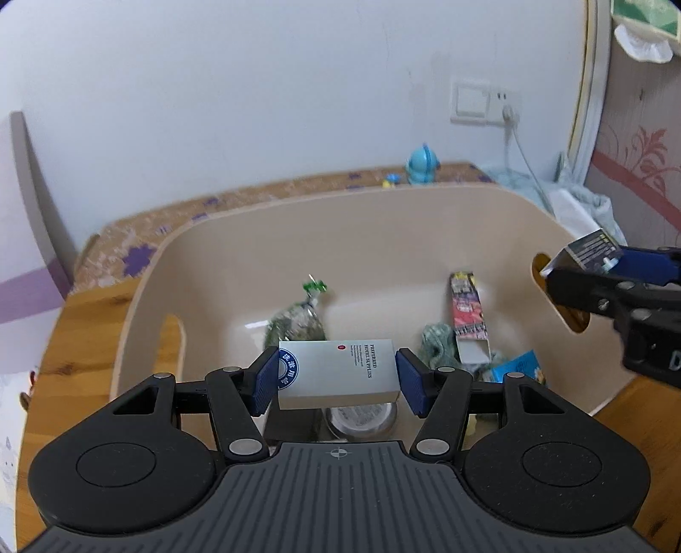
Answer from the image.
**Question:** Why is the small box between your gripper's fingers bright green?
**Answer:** It isn't green; it's mostly white.

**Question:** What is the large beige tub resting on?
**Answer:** The tub is resting on a wooden table.

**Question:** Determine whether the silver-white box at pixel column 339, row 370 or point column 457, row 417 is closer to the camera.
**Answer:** point column 457, row 417

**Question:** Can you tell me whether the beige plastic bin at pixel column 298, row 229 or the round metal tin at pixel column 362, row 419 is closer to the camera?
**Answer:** the round metal tin

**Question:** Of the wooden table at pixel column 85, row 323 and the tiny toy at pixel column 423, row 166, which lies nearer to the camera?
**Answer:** the wooden table

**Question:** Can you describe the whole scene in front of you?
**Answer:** My black gripper is holding a small white box in front of a large beige tub with assorted small items inside. The tub sits on a wooden surface against a pale wall, which has a switch and a socket with a cable plugged in. Another black gripper holding a small box comes in from the right.

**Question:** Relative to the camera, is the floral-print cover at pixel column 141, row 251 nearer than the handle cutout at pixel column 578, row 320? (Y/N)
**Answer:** N

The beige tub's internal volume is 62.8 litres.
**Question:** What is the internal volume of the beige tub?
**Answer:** 62.8 litres

